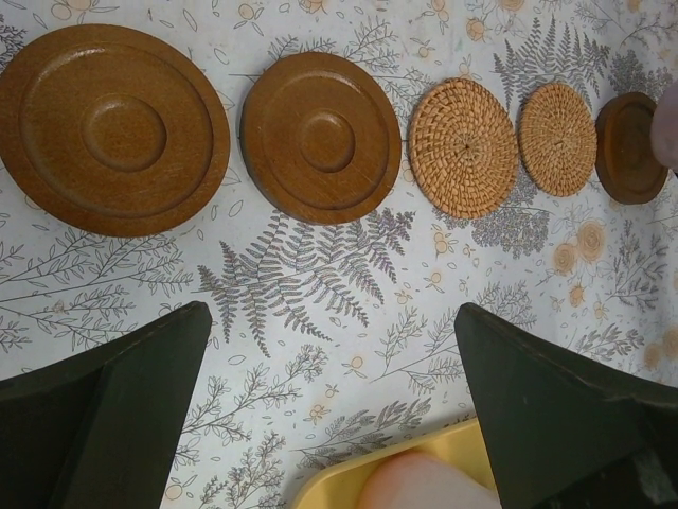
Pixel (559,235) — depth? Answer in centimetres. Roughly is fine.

Approx. 37 cm.

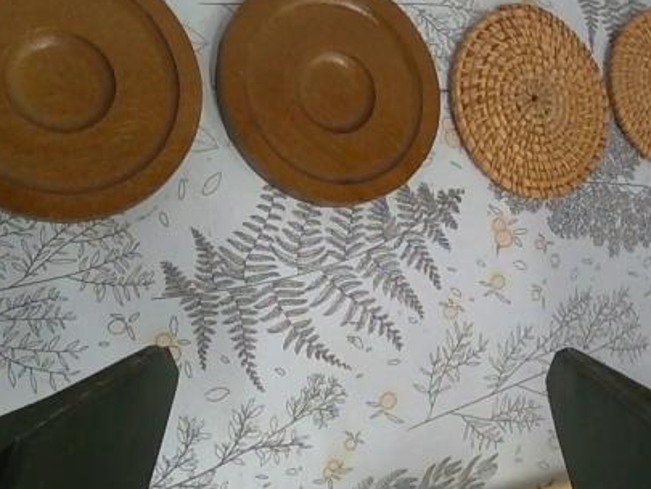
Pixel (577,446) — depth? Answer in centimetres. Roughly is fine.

Approx. 12 cm.

